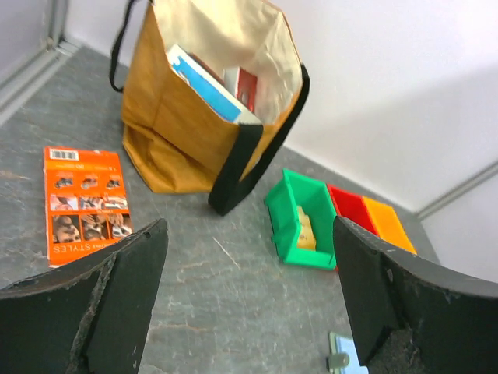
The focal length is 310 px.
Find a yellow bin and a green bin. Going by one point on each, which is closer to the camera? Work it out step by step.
Yellow bin: pixel (384, 218), depth ~ 77.6 cm
Green bin: pixel (282, 206), depth ~ 59.2 cm
Comparison: 59.2 < 77.6
Closer: green bin
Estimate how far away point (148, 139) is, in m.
0.503
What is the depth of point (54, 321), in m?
0.065
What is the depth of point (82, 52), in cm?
62.7
